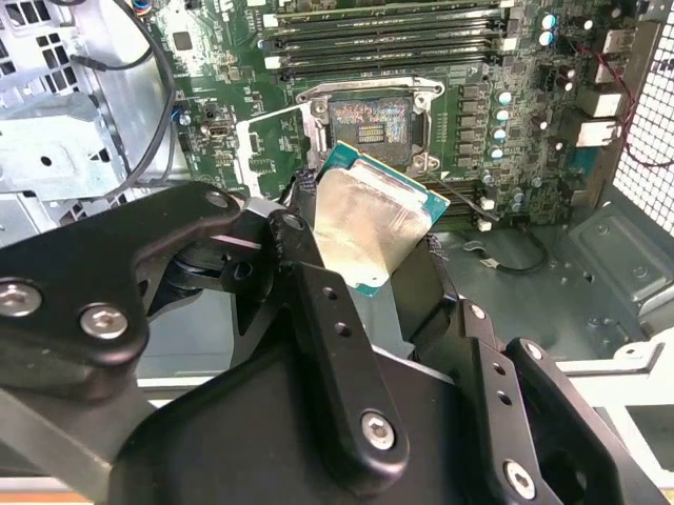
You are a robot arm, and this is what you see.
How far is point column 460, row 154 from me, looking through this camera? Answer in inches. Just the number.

12.2

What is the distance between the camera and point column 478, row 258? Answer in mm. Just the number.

331

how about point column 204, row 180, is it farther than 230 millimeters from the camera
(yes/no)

yes

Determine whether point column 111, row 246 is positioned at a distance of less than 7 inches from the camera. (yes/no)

yes

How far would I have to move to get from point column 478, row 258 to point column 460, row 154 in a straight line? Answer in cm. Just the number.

8.3

